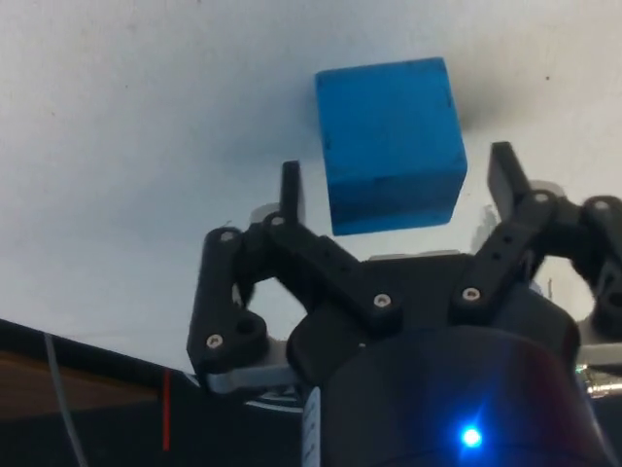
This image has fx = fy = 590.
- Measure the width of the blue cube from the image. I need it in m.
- roughly 0.049 m
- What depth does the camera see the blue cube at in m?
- That's 0.209 m.
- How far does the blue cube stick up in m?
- It's 0.050 m tall.
